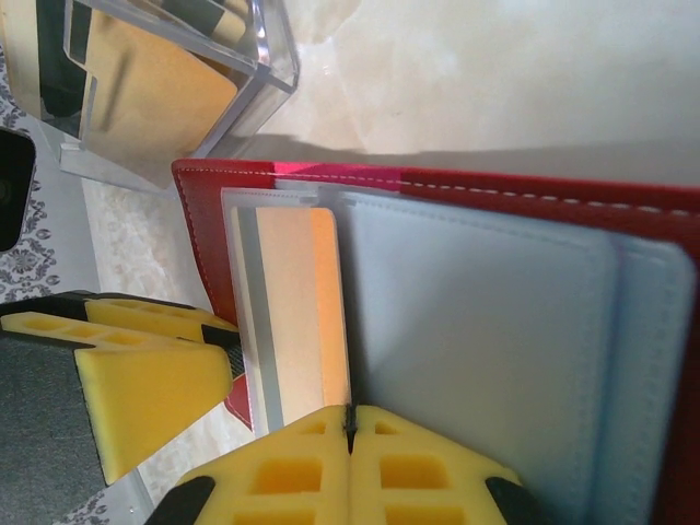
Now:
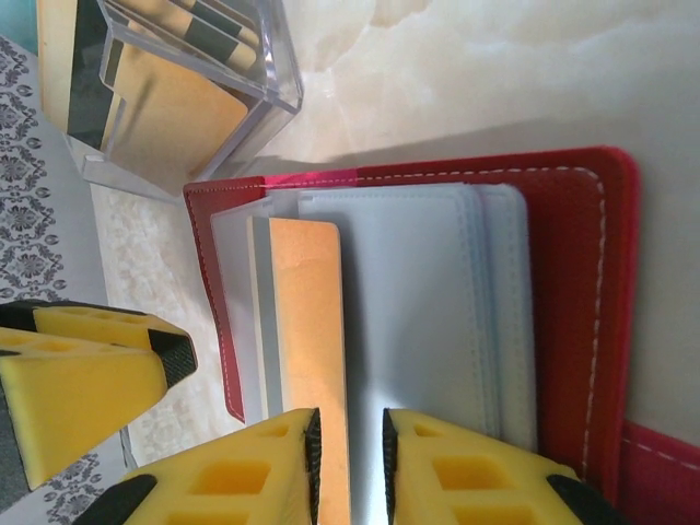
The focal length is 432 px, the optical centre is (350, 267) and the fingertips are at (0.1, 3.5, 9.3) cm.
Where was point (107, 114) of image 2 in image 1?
[82, 96]
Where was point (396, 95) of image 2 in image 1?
[410, 67]
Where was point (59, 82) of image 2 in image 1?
[25, 60]
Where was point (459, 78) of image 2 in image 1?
[489, 43]
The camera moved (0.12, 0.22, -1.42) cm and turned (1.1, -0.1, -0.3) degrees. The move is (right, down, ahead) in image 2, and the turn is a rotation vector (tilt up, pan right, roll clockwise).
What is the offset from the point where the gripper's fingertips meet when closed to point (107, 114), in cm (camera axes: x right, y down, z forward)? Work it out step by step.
Same point in image 1: (82, 96)
Lens distortion: small
Corrected for the turn = (82, 96) rotated by (-1.1, 0.1, 0.3) degrees = (86, 104)
Parallax in x = 86 - 107 = -21 px
Pixels from centre = 86 - 350 = -264 px
Depth = (focal length * move right - pixels from centre * move ahead) / parallax = (432 * 0.12 - (-264) * (-1.42)) / (-21) = (51.84 - 374.88) / (-21) = -323.04 / (-21) = 15.4 cm
Right of the camera = (x - centre x) * depth / focal length = (107 - 350) * 15.4 / 432 = -8.7 cm
Down from the camera = (y - centre y) * depth / focal length = (114 - 267) * 15.4 / 432 = -5.5 cm
Offset = (right, down, depth) - fingertips = (-8.7, -5.5, 15.4) - (0.1, 3.5, 9.3) = (-8.8, -9.0, 6.1) cm
Is that point where the fingertips would close? no
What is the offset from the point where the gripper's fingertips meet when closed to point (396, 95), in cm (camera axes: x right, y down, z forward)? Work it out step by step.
Same point in image 1: (410, 67)
Lens distortion: small
Corrected for the turn = (410, 67) rotated by (-1.1, 0.1, 0.3) degrees = (411, 77)
Parallax in y = 77 - 95 = -18 px
Pixels from centre = 77 - 267 = -190 px
Depth = (focal length * move down - pixels from centre * move ahead) / parallax = (432 * 0.22 - (-190) * (-1.42)) / (-18) = (95.04 - 269.8) / (-18) = -174.76 / (-18) = 9.7 cm
Right of the camera = (x - centre x) * depth / focal length = (396 - 350) * 9.7 / 432 = 1.0 cm
Down from the camera = (y - centre y) * depth / focal length = (95 - 267) * 9.7 / 432 = -3.9 cm
Offset = (right, down, depth) - fingertips = (1.0, -3.9, 9.7) - (0.1, 3.5, 9.3) = (0.9, -7.4, 0.4) cm
Is that point where the fingertips would close? no
